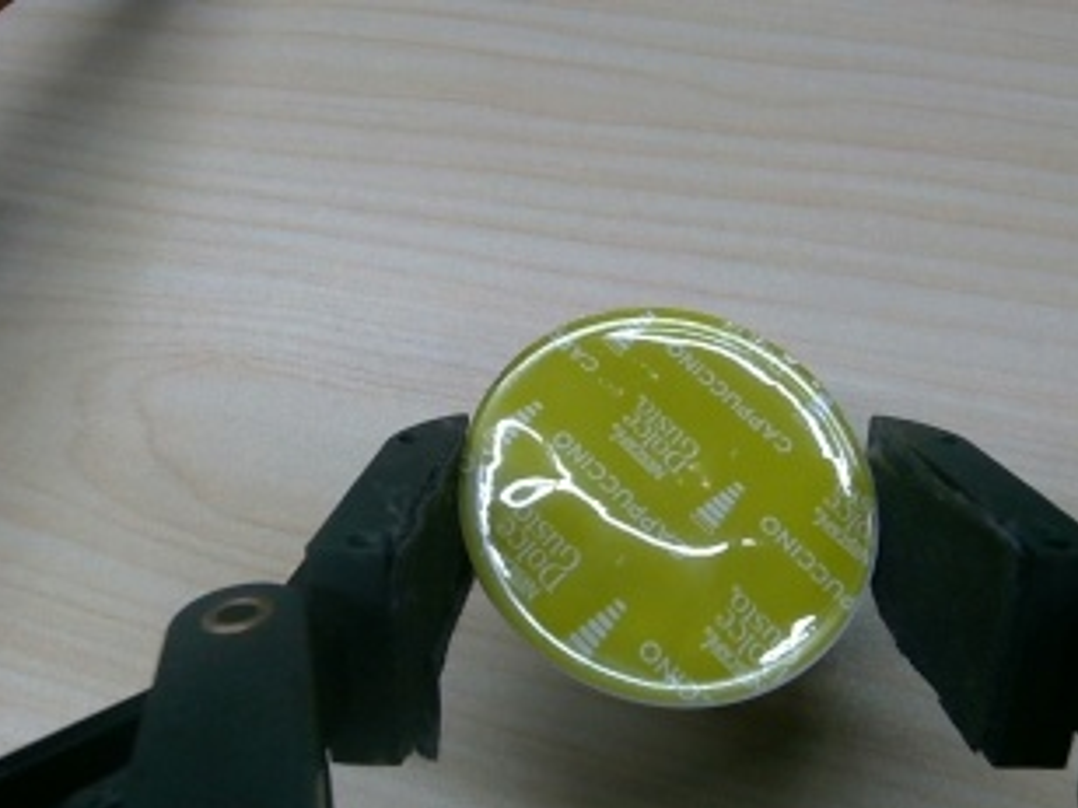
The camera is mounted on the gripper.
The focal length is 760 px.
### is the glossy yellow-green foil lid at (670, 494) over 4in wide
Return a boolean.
False

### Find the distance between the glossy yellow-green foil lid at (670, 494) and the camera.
8.2cm

